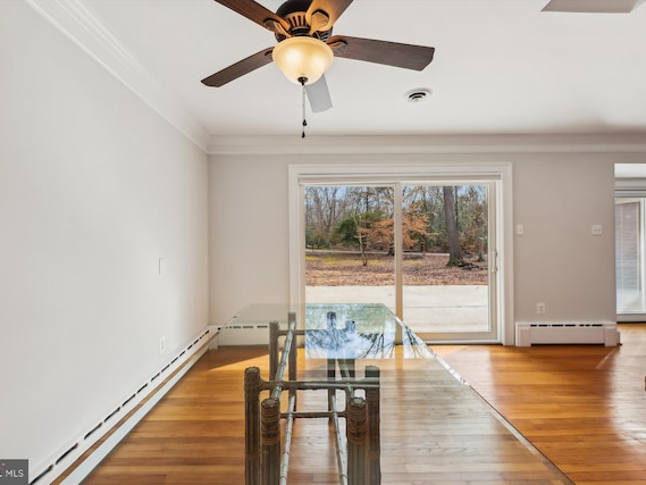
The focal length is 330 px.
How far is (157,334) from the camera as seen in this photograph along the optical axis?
96.6 inches

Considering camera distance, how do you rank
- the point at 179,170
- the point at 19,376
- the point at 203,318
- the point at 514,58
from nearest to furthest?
the point at 19,376, the point at 514,58, the point at 179,170, the point at 203,318

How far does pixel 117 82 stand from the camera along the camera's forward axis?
196cm

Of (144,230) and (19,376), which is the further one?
(144,230)

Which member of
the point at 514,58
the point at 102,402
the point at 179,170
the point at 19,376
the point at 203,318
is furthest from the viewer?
the point at 203,318

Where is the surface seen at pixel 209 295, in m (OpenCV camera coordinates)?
(-1.28, 0.60, 3.67)

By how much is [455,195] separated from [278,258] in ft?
7.23

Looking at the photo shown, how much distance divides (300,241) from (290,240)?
117 millimetres

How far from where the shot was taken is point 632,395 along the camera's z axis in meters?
2.57

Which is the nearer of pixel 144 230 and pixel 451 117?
pixel 144 230

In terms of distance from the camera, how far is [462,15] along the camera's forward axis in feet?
5.60

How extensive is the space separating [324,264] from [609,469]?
8.92 ft

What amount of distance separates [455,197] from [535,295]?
1425 millimetres

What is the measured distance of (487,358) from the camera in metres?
3.39

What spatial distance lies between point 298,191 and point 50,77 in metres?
2.47

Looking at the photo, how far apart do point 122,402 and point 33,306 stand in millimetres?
950

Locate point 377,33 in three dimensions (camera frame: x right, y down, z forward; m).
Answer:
(0.30, -1.16, 1.84)

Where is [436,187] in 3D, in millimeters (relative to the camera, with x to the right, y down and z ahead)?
(1332, -641, 3920)

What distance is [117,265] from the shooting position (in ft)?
6.41

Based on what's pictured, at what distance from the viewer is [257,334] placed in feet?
6.82

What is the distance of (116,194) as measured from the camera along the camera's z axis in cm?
193

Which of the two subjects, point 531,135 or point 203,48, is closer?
point 203,48

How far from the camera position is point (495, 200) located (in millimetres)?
3901
